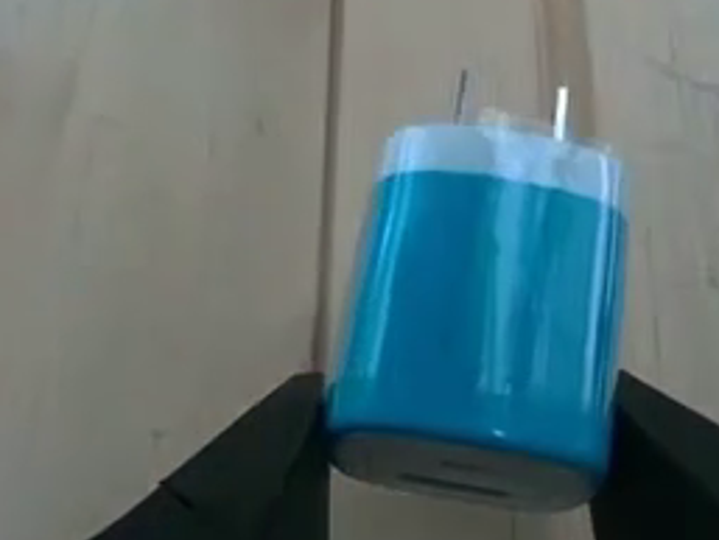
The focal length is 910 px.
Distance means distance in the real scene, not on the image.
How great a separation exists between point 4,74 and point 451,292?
0.097 metres

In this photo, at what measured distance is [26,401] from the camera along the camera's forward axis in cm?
12.7

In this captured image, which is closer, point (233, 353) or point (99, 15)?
point (233, 353)

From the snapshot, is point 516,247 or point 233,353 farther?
point 233,353

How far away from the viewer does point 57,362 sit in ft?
0.424

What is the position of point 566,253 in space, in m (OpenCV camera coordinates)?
(0.021, -0.002, 0.090)

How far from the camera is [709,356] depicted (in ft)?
0.442

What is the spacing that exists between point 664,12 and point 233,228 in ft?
0.291

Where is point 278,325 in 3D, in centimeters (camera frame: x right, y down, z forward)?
(-1.2, 0.8, 13.3)

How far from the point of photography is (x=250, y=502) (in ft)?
0.235

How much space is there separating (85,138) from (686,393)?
0.101 meters

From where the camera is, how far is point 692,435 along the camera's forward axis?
0.281ft

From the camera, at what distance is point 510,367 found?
86mm

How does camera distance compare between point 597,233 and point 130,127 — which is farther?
point 130,127

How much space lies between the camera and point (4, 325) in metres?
0.131

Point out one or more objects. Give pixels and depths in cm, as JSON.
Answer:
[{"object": "teal plug", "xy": [477, 306], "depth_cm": 8.8}]

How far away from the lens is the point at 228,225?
0.140 m

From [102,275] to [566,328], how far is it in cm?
7.5
